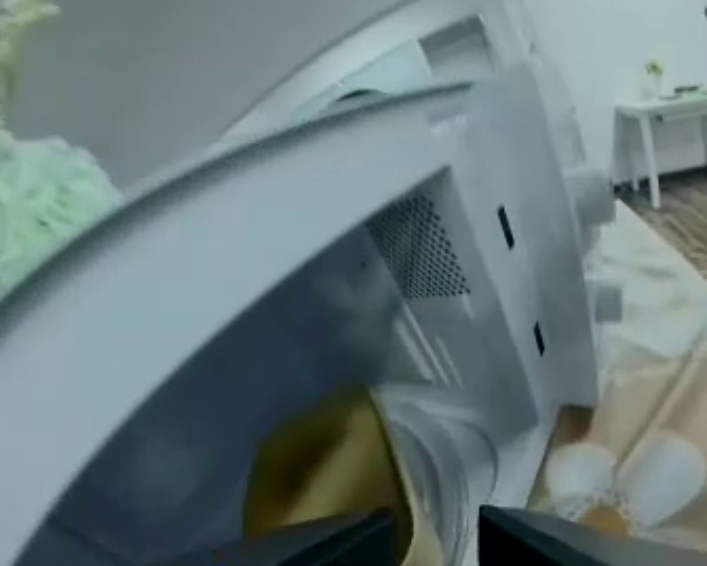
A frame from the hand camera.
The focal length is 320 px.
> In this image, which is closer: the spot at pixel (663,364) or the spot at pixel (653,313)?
the spot at pixel (663,364)
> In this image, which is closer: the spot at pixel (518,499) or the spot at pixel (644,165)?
the spot at pixel (518,499)
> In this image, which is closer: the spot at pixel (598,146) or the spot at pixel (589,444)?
the spot at pixel (589,444)
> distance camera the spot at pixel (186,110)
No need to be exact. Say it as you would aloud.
three thousand four hundred sixty-one millimetres
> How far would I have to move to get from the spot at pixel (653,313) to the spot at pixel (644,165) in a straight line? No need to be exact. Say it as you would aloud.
three thousand fifty-four millimetres
